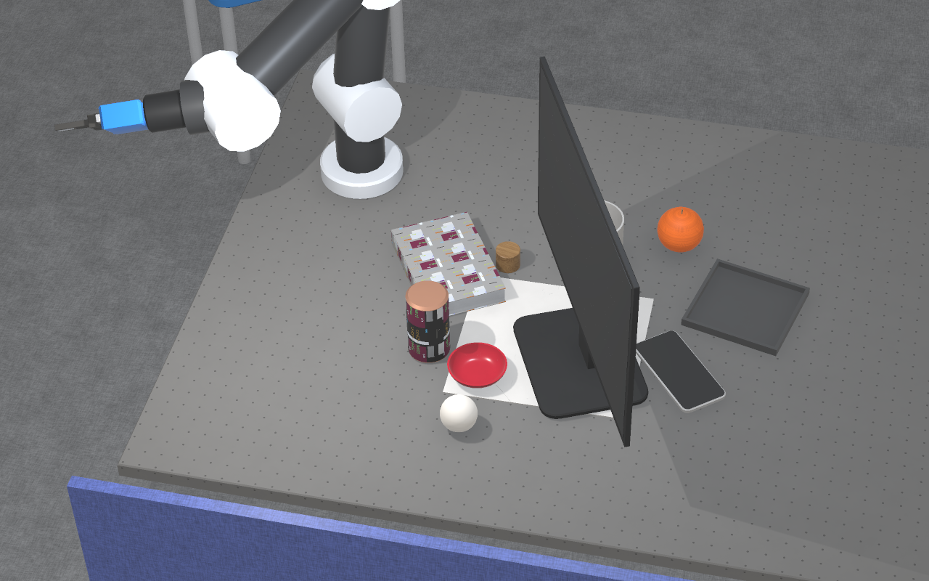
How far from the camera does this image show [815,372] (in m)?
3.025

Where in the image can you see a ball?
[459, 413]

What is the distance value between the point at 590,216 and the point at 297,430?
563 mm

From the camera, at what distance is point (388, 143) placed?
338.1cm

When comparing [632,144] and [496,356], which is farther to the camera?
[632,144]

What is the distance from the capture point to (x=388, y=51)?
4.728m

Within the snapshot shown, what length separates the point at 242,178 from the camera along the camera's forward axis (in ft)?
14.448

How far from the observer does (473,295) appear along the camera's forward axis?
3112mm

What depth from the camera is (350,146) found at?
328.8cm

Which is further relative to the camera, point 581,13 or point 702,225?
point 581,13

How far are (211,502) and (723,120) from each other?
7.036 feet

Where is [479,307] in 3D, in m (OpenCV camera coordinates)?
(0.024, 0.027, 3.135)

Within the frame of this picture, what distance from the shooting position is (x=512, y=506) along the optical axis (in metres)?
2.845

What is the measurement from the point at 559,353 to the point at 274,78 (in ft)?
1.997

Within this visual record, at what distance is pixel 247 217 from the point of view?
3.303 meters

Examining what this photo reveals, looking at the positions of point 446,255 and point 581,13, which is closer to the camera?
point 446,255

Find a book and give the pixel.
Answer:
(450, 261)

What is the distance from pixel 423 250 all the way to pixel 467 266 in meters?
0.082

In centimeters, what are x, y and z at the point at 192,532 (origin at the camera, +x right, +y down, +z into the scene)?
(-38.3, 34.1, 276.0)
